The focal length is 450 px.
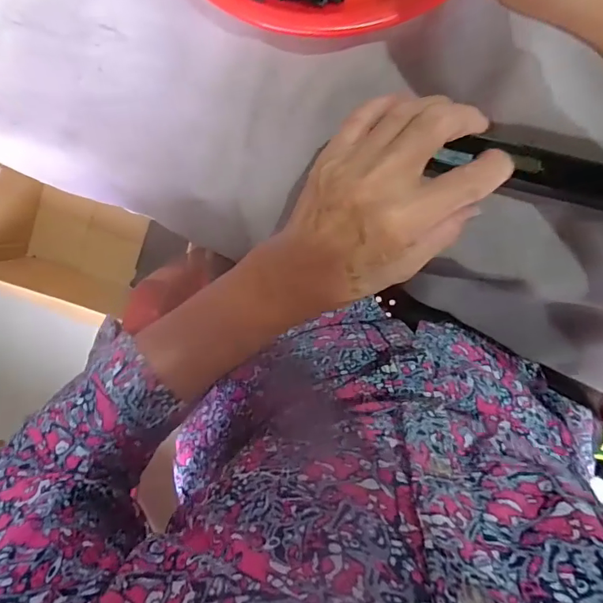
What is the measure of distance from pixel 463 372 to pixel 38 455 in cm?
30.9

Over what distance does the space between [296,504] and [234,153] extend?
219 mm

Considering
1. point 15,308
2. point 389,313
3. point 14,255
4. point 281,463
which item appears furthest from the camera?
point 15,308

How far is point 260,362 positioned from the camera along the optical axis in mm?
405

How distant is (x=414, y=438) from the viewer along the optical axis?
287 mm

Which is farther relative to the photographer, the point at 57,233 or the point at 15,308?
the point at 15,308

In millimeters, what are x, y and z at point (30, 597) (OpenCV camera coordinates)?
(-123, 131, 206)

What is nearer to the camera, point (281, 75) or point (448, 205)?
point (448, 205)

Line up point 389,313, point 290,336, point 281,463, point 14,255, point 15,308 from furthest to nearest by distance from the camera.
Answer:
point 15,308 → point 14,255 → point 389,313 → point 290,336 → point 281,463

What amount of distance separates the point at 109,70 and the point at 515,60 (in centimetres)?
28.4

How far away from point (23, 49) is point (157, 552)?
345mm

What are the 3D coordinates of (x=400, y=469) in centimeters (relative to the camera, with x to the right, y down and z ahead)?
(4.8, 8.4, 26.1)

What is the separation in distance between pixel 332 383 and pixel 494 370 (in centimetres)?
14.9

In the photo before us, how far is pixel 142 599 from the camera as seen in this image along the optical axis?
0.20 m

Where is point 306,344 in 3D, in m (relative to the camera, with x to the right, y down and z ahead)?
(0.001, 0.034, 0.407)

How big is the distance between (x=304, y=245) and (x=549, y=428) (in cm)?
26.6

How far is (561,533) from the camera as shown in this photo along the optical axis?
235 mm

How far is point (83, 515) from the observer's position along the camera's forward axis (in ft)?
0.83

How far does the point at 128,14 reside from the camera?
11.32 inches

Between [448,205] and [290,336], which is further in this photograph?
[290,336]

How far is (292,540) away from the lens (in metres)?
0.21

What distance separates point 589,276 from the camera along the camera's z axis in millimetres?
344

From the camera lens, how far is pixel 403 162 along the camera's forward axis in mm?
220
